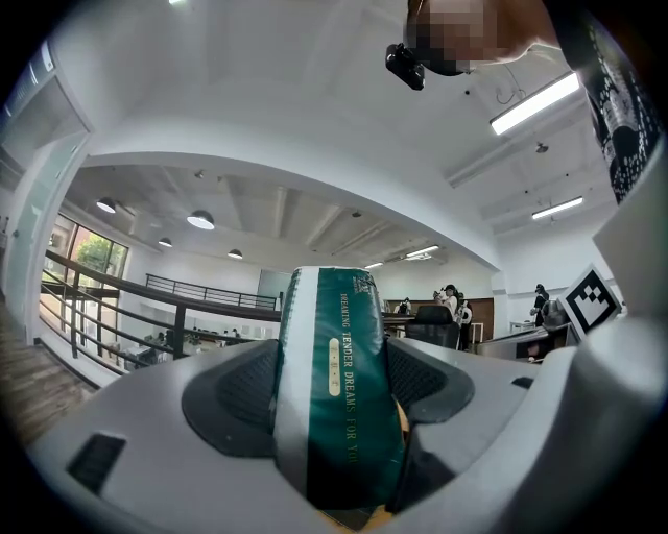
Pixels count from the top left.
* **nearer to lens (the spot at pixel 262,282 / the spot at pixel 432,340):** The spot at pixel 432,340.
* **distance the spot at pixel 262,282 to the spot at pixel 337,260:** 3.6 meters.
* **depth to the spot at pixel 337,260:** 7.7 meters.
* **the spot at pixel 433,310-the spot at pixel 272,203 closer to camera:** The spot at pixel 433,310.
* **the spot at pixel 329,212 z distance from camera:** 4.5 meters.
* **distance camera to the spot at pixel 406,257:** 4.9 meters.
